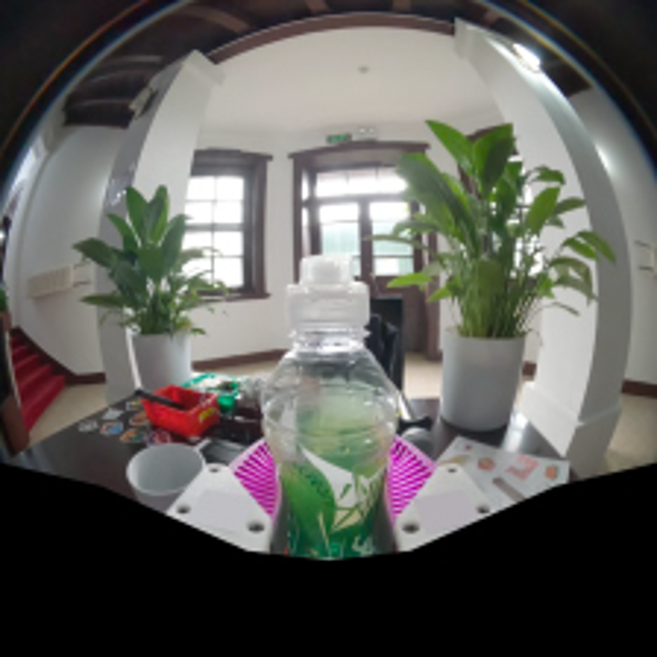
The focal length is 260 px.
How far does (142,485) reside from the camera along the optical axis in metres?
0.144

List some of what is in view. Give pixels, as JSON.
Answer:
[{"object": "clear plastic water bottle", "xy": [332, 426]}, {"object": "dark table", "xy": [118, 447]}]

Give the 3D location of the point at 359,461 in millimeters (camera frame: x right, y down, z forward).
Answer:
(10, 47, 81)

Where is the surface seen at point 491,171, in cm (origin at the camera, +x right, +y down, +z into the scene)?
(23.8, -23.0, 26.5)

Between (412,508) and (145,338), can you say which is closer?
(412,508)

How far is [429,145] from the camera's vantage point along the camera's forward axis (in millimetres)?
2632

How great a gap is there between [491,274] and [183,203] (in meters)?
1.744

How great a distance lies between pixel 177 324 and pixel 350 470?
1.838ft

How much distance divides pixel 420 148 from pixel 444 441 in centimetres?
363.9

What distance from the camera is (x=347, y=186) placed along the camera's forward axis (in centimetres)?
335.2

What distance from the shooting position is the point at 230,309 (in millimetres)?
3144

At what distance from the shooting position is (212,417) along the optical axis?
403 mm

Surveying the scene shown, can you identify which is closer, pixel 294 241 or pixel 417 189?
pixel 417 189

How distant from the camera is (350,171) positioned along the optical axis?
3.291 meters

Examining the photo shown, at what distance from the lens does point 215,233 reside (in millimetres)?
3044

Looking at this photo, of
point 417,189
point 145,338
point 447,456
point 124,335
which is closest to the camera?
point 447,456

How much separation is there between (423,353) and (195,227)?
3.588 meters

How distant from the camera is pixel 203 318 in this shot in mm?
2932
